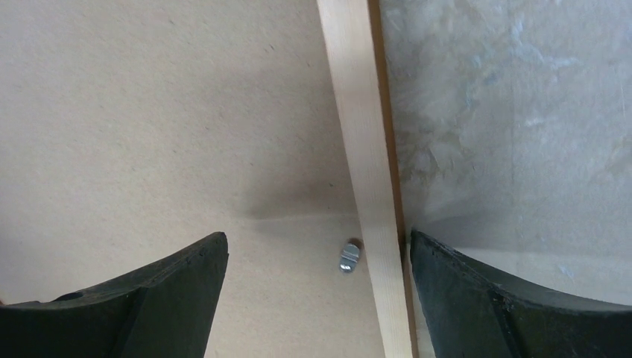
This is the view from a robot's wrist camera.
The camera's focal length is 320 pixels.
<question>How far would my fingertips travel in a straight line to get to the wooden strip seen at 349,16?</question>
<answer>9.2cm.</answer>
